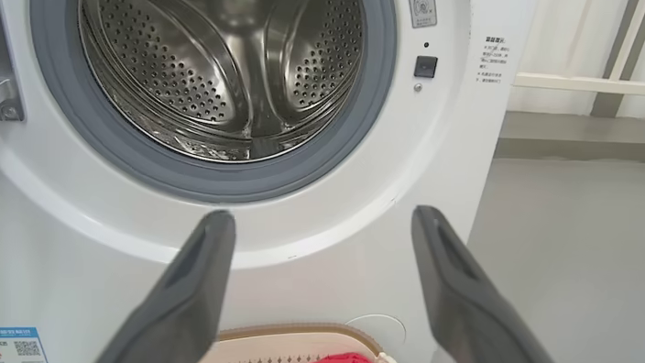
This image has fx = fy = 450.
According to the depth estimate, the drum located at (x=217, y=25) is 76.1 cm from the camera.
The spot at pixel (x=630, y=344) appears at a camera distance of 77.5 cm.
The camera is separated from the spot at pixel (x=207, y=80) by 80.1 cm.
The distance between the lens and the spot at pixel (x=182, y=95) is 81.0 cm.
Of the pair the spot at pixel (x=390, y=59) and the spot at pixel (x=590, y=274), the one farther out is the spot at pixel (x=590, y=274).
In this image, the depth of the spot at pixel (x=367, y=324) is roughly 61.4 cm.
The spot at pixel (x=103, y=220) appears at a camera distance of 50.3 cm.
